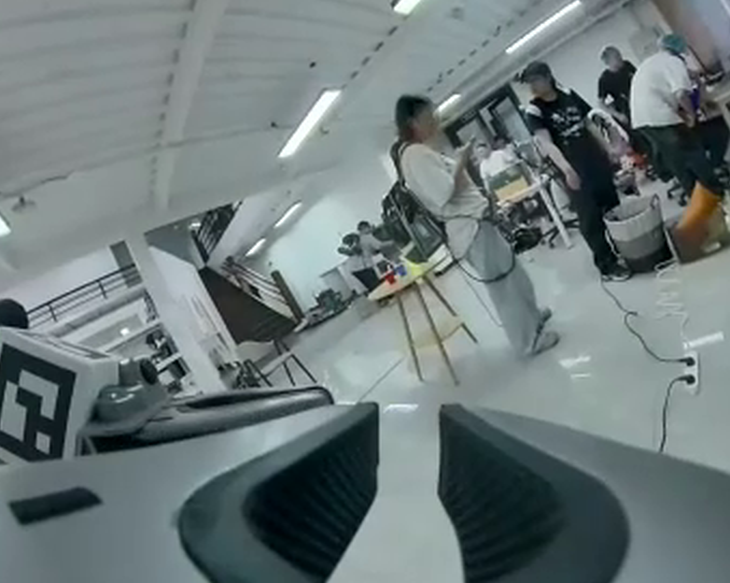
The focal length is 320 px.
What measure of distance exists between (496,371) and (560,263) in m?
1.53

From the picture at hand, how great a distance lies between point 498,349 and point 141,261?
12.391ft

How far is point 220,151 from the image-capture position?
3491mm

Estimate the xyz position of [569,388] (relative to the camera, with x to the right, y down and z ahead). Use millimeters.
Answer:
(906, 463, 1284)

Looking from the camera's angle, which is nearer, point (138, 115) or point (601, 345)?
point (601, 345)

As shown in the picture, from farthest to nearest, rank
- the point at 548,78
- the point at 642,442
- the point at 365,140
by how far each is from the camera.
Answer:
the point at 365,140
the point at 548,78
the point at 642,442

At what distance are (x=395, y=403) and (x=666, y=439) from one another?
1.63 metres

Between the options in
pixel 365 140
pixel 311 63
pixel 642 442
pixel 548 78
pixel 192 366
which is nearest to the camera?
pixel 642 442

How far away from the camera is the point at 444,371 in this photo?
2185 mm

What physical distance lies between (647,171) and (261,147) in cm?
544.6

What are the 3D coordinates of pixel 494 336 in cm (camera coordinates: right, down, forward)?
(91.5, 33.9, 221.0)

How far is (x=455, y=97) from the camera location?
14.341ft

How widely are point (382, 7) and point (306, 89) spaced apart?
122.1 centimetres

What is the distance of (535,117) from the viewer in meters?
1.76

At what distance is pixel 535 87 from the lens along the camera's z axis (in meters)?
1.67

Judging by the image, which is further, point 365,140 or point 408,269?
point 365,140

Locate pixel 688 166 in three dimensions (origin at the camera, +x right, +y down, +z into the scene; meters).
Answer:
(2.387, -0.871, 1.600)

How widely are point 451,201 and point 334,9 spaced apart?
2.10 meters

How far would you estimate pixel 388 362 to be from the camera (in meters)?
2.94

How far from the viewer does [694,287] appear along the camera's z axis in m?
1.19

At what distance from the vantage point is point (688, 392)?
0.81m

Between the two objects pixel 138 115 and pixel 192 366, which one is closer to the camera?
pixel 138 115

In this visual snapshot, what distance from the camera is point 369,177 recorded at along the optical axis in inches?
186.72
